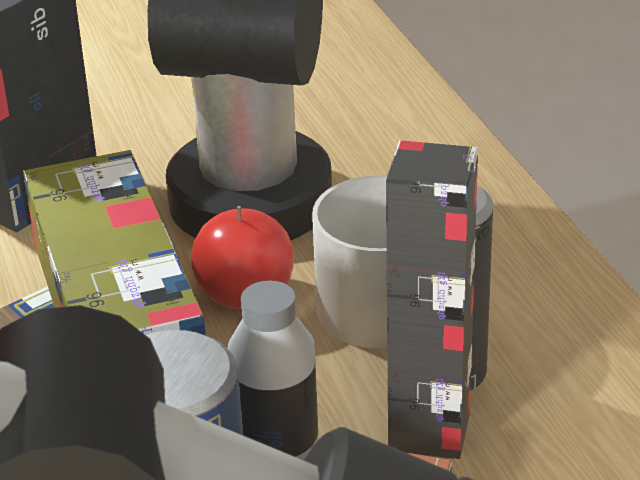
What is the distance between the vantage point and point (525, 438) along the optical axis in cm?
94.5

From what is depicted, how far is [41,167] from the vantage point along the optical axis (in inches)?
42.61

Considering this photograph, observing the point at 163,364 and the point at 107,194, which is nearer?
the point at 163,364

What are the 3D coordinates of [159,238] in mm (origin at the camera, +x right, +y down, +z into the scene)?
(-103, -1, 1009)

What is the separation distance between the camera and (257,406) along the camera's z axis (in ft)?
2.925

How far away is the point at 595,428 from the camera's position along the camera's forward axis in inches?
37.41

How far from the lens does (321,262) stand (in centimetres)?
100.6

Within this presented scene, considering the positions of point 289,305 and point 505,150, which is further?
point 505,150

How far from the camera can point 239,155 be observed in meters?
1.093

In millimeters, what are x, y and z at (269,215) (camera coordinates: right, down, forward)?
(-35, -17, 1094)

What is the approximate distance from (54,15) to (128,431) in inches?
27.68

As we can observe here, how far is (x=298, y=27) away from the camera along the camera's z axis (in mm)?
1028

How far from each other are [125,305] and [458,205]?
0.235 meters

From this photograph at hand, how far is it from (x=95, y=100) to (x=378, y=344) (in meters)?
0.396

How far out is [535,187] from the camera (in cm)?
116.5

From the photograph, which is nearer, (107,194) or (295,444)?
(295,444)

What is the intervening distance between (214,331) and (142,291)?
8.9cm
